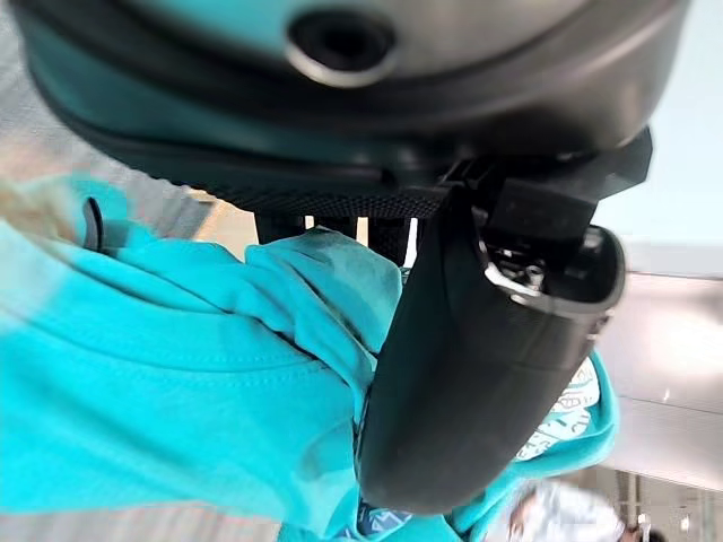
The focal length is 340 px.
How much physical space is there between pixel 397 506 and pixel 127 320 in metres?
0.10

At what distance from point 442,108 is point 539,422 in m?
0.07

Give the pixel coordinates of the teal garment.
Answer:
(168, 384)

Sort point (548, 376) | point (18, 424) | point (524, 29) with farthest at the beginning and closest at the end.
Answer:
1. point (18, 424)
2. point (548, 376)
3. point (524, 29)

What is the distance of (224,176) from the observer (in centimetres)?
6.4

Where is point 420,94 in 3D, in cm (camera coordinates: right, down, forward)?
(0.6, -2.8, 5.0)

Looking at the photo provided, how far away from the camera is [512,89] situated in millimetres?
49

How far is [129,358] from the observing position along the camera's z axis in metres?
0.10

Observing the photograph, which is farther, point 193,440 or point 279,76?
point 193,440

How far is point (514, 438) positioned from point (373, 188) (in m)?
0.06

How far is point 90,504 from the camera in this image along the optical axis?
0.10 m

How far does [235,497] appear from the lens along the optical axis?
105 millimetres

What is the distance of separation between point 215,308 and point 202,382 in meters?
0.02

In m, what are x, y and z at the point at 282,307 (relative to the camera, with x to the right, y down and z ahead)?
(-0.029, 0.007, 0.104)

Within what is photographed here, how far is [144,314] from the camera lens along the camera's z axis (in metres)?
0.10

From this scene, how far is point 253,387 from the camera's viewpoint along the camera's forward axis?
102mm

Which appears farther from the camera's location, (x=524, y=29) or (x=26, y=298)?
(x=26, y=298)

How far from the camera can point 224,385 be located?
101 millimetres
